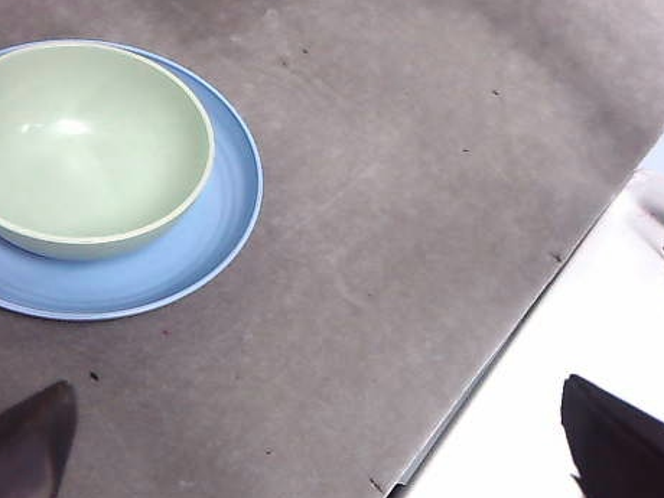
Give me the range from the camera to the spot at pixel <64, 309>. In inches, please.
About 13.7 in from the camera.

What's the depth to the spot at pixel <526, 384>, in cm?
Roughly 41.4 cm from the viewpoint.

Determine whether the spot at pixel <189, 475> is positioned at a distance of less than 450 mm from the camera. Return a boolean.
True

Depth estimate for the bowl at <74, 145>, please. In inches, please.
The bowl at <74, 145> sits about 15.9 in away.

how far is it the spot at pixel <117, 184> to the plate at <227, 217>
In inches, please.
Approximately 2.7 in.

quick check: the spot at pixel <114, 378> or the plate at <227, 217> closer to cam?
That would be the spot at pixel <114, 378>.

